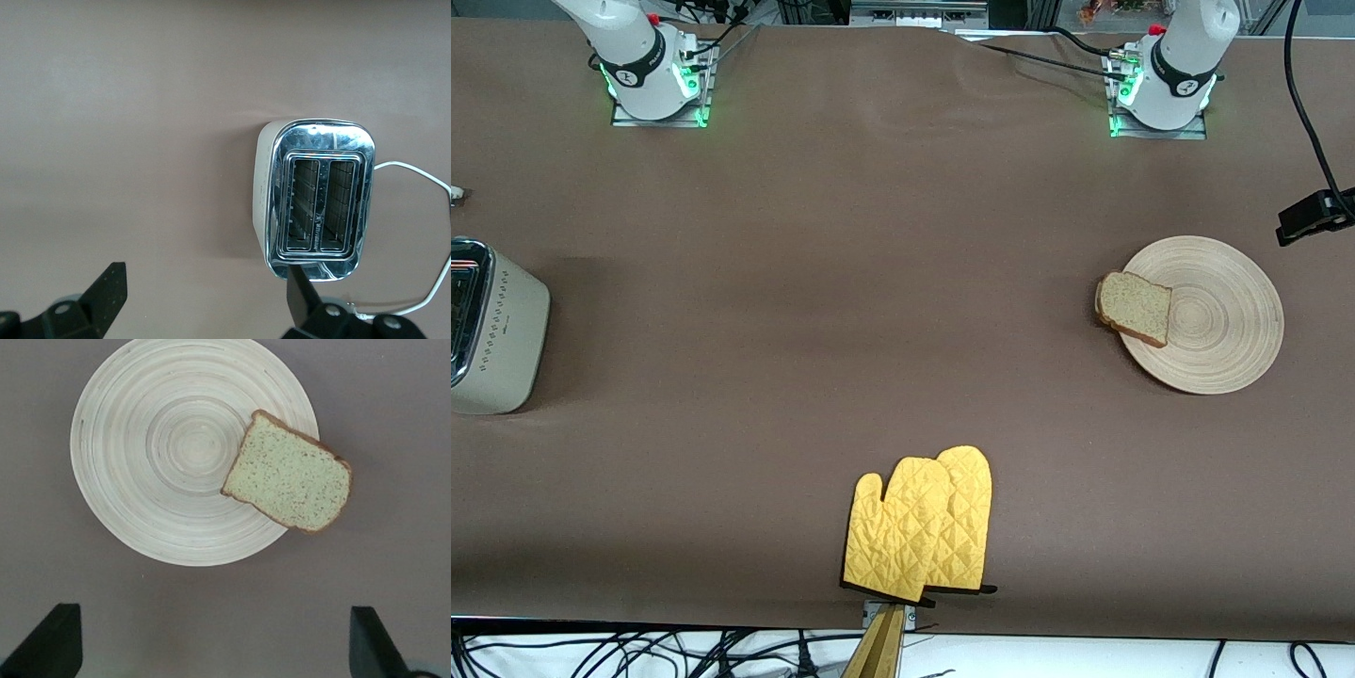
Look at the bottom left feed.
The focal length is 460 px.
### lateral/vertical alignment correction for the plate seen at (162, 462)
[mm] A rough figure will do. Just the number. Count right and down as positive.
[-97, 0]

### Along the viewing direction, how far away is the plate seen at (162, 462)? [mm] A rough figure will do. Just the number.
578

